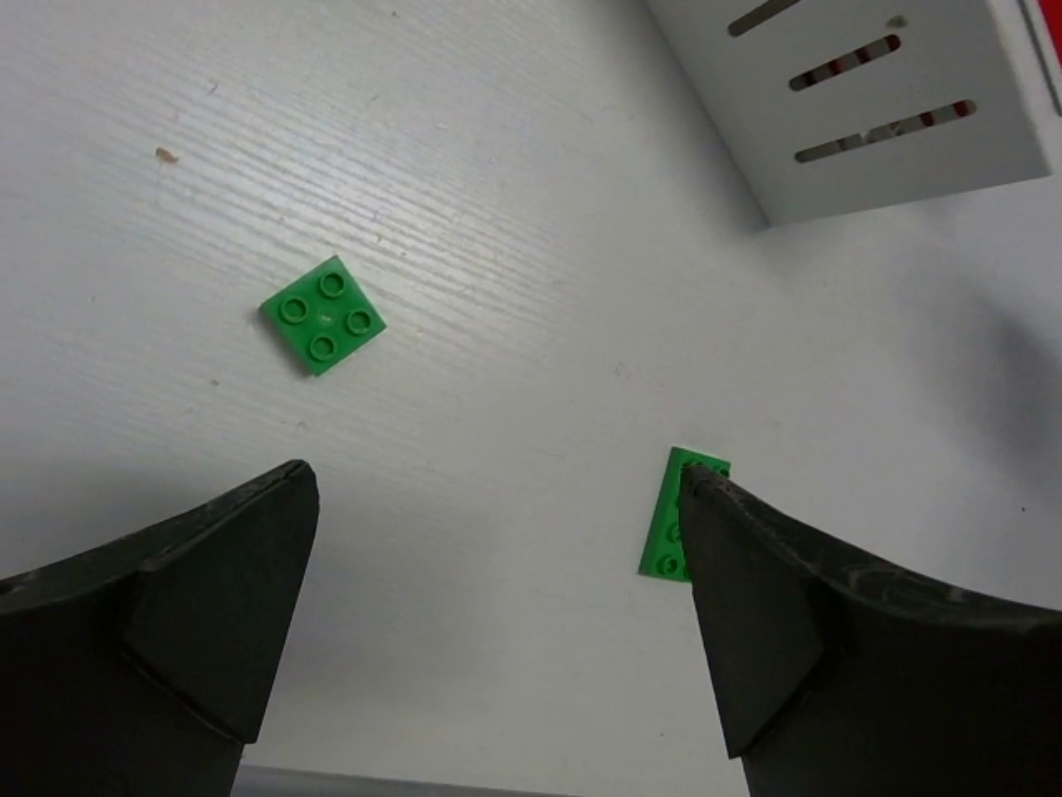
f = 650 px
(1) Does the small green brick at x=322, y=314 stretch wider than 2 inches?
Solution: no
